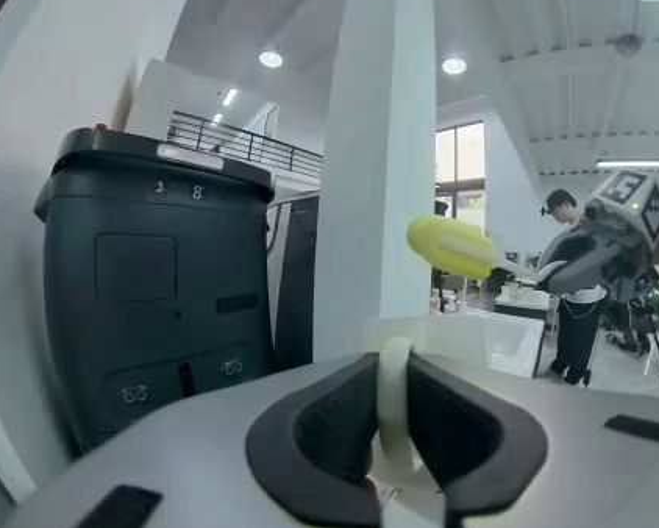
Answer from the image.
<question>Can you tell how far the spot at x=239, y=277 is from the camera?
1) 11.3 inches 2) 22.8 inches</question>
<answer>2</answer>
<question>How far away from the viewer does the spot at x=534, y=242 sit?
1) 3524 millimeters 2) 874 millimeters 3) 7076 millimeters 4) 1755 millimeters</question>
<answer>1</answer>
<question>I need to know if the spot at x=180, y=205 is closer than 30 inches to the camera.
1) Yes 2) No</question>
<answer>1</answer>
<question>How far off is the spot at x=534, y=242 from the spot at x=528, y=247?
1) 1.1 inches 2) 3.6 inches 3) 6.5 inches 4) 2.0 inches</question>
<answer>3</answer>
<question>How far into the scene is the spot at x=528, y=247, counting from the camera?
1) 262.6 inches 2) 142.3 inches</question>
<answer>2</answer>
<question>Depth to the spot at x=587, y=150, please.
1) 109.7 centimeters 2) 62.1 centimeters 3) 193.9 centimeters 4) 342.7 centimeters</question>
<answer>3</answer>
